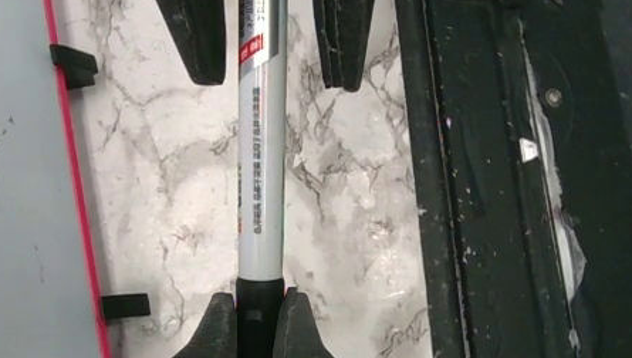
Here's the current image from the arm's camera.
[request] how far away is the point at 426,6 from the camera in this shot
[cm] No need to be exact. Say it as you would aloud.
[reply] Forty-five centimetres
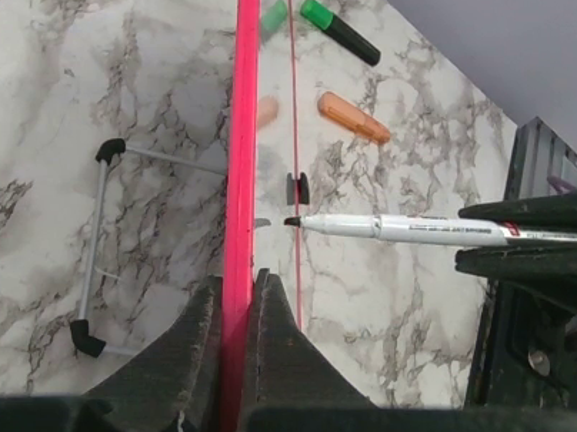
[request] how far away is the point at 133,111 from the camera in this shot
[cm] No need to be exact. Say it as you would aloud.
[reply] Forty-seven centimetres
